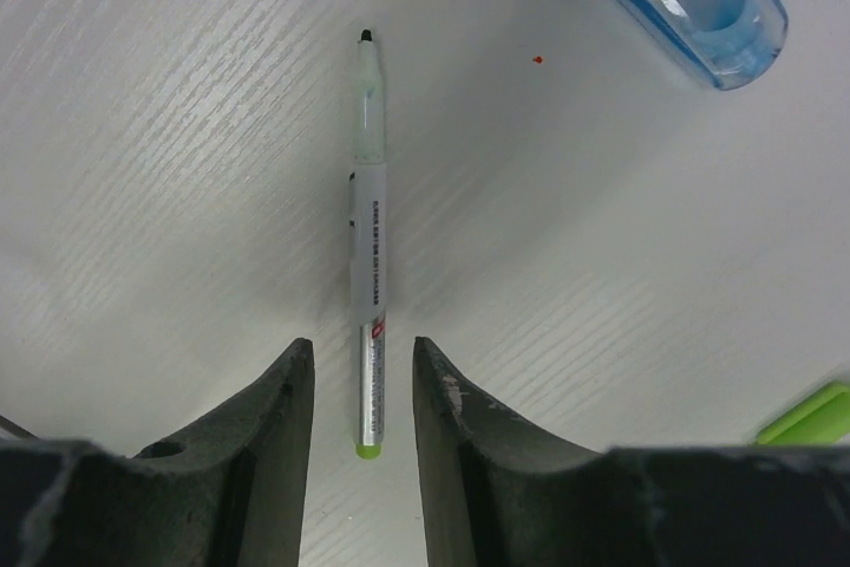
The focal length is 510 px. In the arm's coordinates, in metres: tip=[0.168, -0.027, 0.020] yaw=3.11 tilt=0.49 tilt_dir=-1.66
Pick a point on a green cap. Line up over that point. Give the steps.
Green cap: at (370, 451)
Where the gripper would land: (362, 340)
Offset right in the picture ≈ 0.002 m
Offset up in the picture ≈ -0.044 m
Picture right, in the arm's axes = (cos(yaw), sin(yaw)) = (cos(3.11), sin(3.11)) = (-1.000, 0.032)
Picture up, in the arm's axes = (-sin(yaw), cos(yaw)) = (-0.032, -1.000)
Move = offset right × picture right + offset up × picture up = 0.002 × (-1.000, 0.032) + (-0.044) × (-0.032, -1.000) = (-0.001, 0.044) m
Goal = tip + move = (0.168, -0.027) + (-0.001, 0.044) = (0.167, 0.017) m
Distance to move = √((-0.001)² + 0.044²) = 0.044 m
Lined up to begin with (within 0.02 m)? 0.044 ≥ 0.02, so no
